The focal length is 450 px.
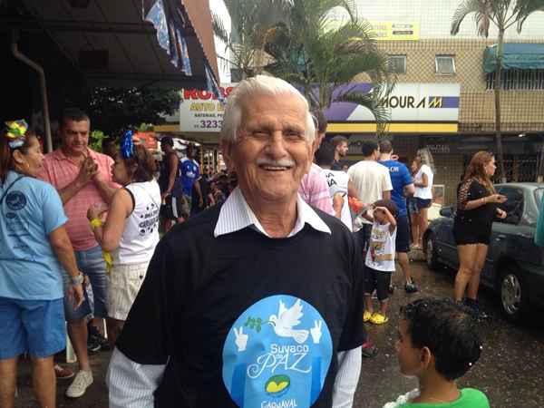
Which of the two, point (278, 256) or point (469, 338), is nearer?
point (278, 256)

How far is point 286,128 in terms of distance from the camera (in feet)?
4.62

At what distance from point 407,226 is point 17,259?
14.9ft

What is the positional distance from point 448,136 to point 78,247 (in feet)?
53.9

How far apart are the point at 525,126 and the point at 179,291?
19.4 m

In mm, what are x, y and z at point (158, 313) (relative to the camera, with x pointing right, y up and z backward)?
(-337, -324, -1329)

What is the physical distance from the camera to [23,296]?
2.54 m

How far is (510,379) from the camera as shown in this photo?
12.5 ft

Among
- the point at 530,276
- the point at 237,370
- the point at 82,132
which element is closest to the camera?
the point at 237,370

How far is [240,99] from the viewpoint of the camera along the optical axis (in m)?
1.42

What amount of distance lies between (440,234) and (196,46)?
15.4 feet

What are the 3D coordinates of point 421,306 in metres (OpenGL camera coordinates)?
(0.65, -0.45, -1.96)

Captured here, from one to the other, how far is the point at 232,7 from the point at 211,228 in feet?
29.8

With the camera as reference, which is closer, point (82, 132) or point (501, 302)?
point (82, 132)

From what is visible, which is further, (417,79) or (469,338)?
(417,79)

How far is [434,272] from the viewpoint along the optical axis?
7.42 meters

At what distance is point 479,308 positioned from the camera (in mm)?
5273

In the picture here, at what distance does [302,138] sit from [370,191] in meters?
4.00

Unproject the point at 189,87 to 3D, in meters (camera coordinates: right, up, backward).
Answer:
(-1.37, 1.95, -7.51)

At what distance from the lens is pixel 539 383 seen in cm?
373

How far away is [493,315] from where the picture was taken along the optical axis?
17.4ft

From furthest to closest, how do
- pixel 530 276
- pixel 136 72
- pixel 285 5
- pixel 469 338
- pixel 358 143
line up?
pixel 358 143 > pixel 285 5 > pixel 136 72 > pixel 530 276 > pixel 469 338

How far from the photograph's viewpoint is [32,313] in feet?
8.55
